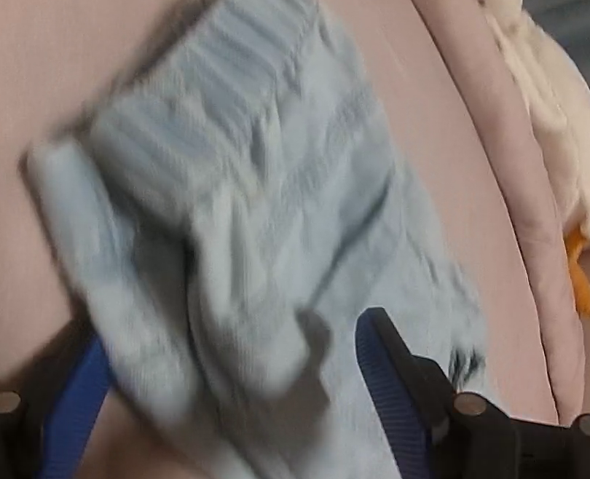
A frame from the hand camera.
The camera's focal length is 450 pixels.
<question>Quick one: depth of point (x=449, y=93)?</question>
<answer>50.2 cm.</answer>
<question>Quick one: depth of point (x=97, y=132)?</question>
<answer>10.1 cm.</answer>
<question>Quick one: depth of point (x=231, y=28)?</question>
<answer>12.7 cm.</answer>
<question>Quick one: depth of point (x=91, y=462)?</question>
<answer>9.1 cm.</answer>
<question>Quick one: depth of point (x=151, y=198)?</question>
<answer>10.4 cm.</answer>
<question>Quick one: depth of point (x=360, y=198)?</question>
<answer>17.0 cm.</answer>
